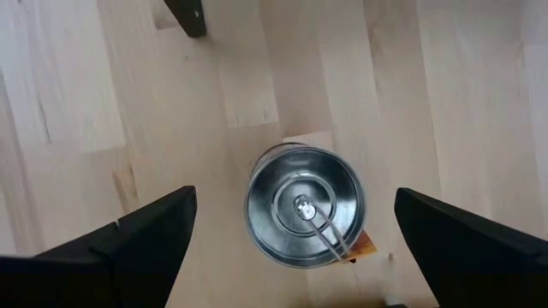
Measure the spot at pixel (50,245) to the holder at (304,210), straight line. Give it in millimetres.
~249 mm
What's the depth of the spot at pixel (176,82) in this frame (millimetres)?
~248 mm
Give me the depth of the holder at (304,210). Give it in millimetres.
~165 mm
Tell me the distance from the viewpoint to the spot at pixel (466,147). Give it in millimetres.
~260 mm
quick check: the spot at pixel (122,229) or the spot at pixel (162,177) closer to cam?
the spot at pixel (122,229)
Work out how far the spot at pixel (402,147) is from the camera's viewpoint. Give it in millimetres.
~258 mm
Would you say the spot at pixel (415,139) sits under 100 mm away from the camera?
no
